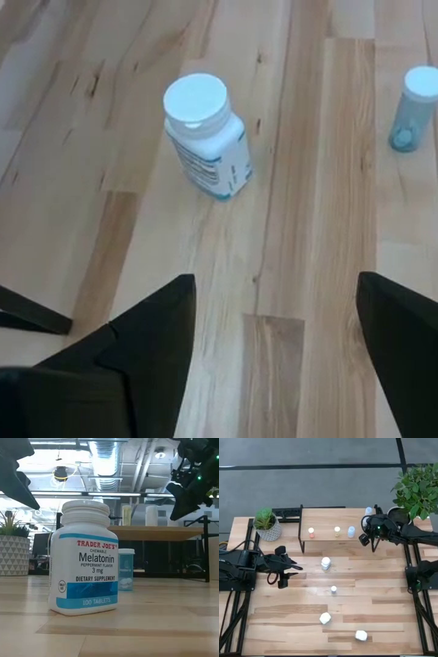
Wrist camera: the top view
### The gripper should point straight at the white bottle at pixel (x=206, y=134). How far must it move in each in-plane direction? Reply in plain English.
Needs 3.1 centimeters to the left and 2.5 centimeters up to point at the white bottle at pixel (x=206, y=134).

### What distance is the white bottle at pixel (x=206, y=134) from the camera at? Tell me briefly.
I'd say 23.7 centimeters.

